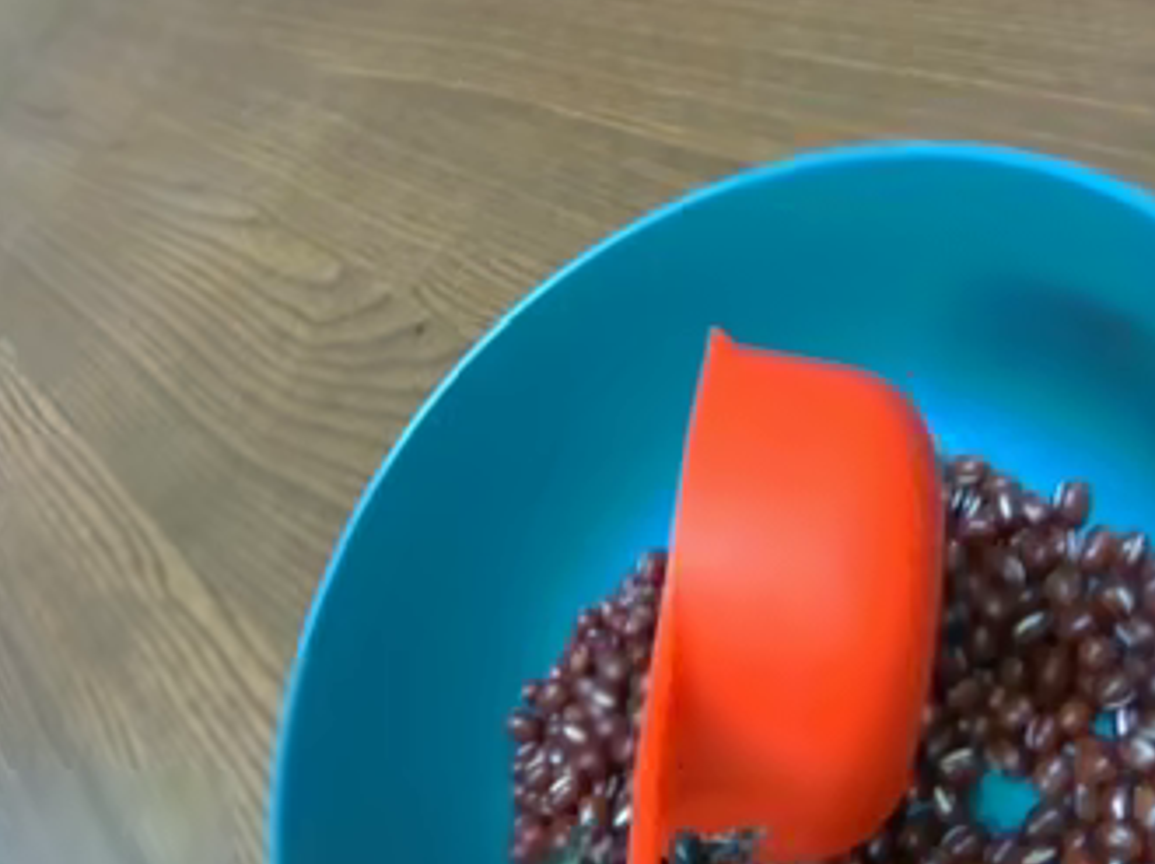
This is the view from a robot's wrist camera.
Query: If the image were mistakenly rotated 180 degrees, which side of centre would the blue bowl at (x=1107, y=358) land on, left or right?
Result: left
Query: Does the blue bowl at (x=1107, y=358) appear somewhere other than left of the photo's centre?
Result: yes
